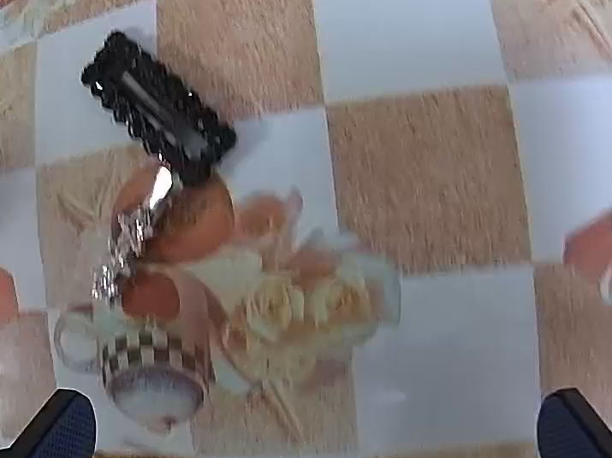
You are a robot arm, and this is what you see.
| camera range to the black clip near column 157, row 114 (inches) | 8 |
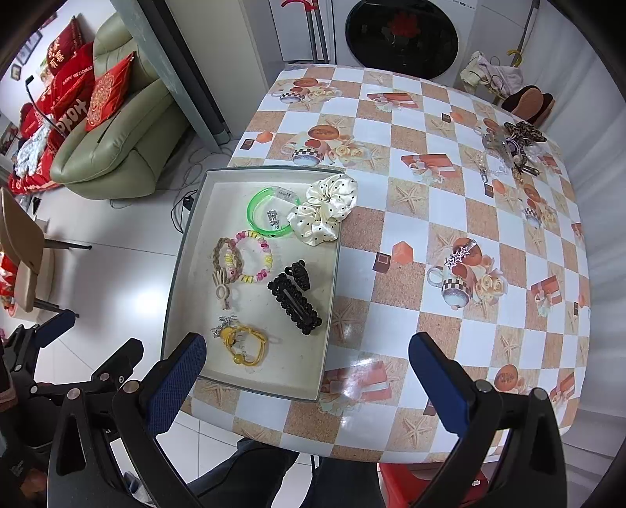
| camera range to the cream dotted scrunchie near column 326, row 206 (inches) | 11 |
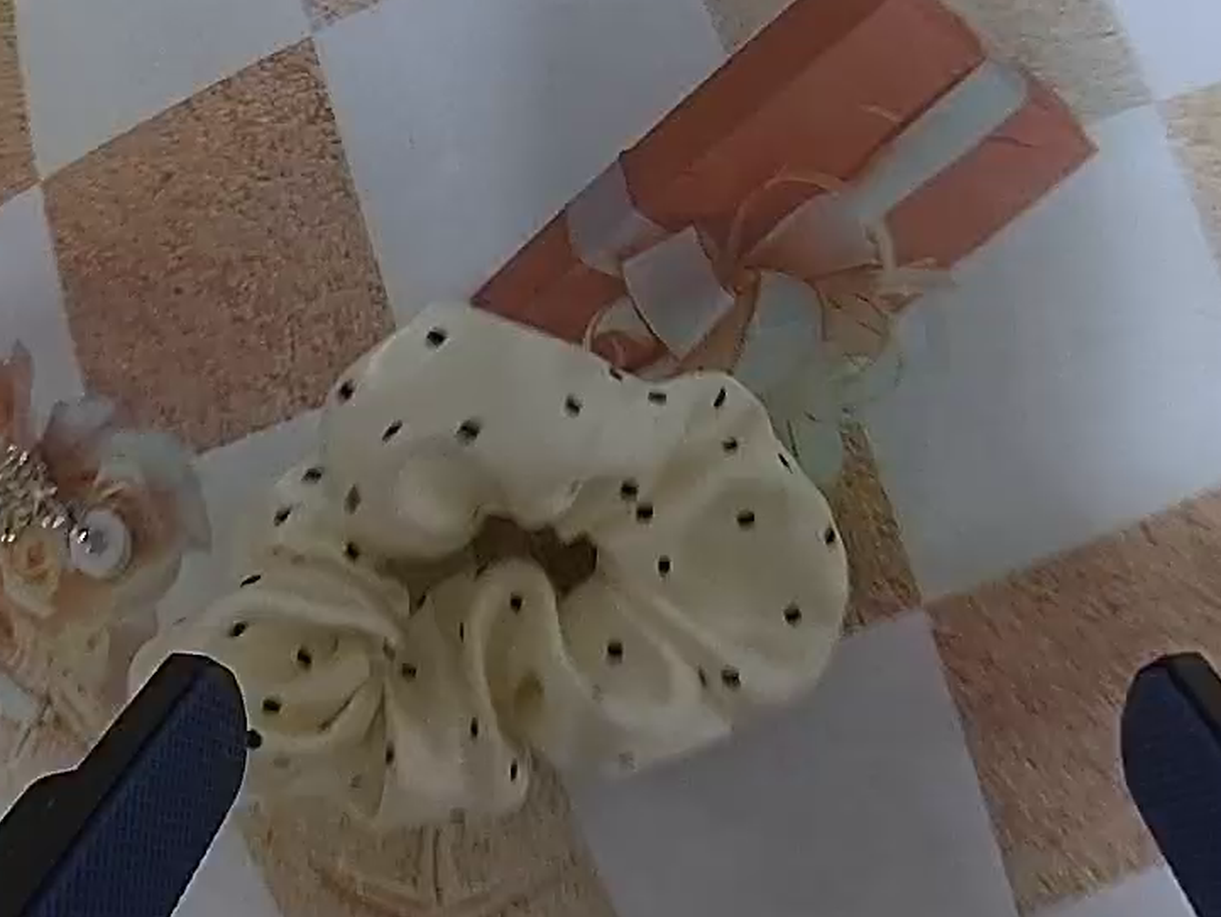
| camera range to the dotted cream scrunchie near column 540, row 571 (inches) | 6 |
